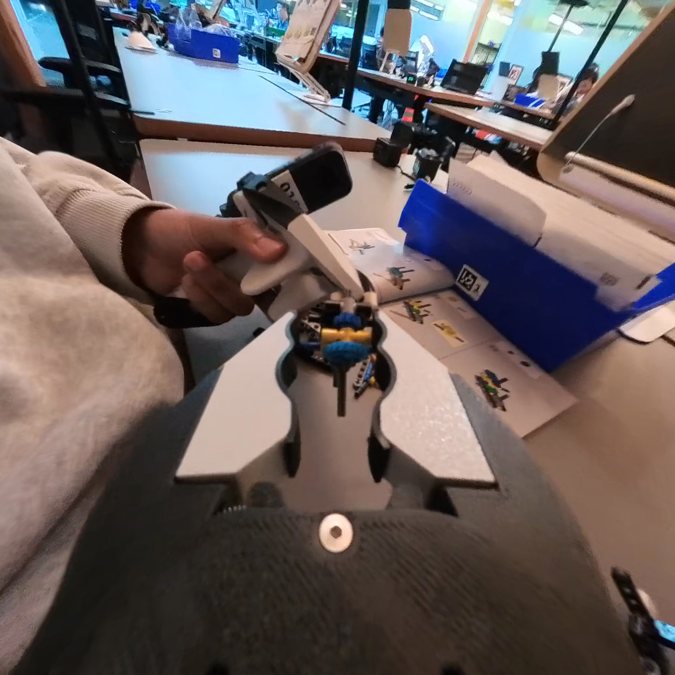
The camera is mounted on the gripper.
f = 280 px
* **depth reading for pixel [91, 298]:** 17 cm.
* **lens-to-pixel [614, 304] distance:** 25 cm.
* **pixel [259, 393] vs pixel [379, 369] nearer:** Pixel [259, 393].
